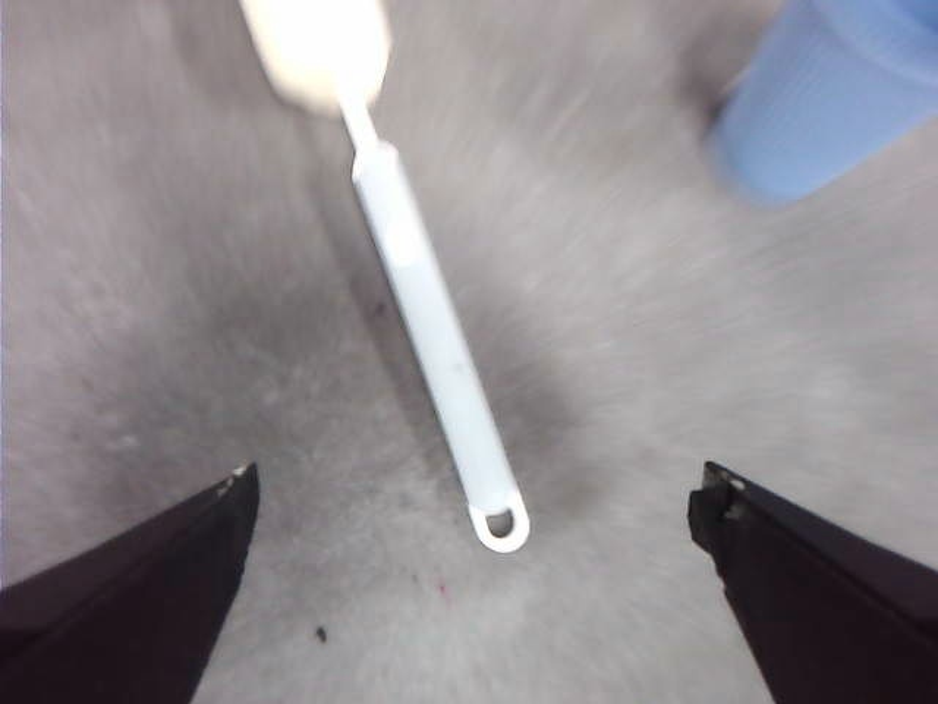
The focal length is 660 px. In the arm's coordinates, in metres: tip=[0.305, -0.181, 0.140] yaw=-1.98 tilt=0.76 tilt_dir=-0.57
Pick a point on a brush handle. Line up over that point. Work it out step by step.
Brush handle: at (433, 345)
Where the gripper would land: (431, 569)
Offset right in the image ≈ -0.001 m
Offset up in the image ≈ 0.083 m
Image right, in the arm's axes = (cos(yaw), sin(yaw)) = (cos(-1.98), sin(-1.98)) = (-0.398, -0.917)
Image up, in the arm's axes = (-sin(yaw), cos(yaw)) = (0.917, -0.398)
Move = offset right × image right + offset up × image up = -0.001 × (-0.398, -0.917) + 0.083 × (0.917, -0.398) = (0.077, -0.032) m
Target = tip + move = (0.305, -0.181) + (0.077, -0.032) = (0.382, -0.213) m
Length of the move = √(0.077² + (-0.032)²) = 0.083 m
Lined up already (within 0.02 m)? 0.083 ≥ 0.02, so no
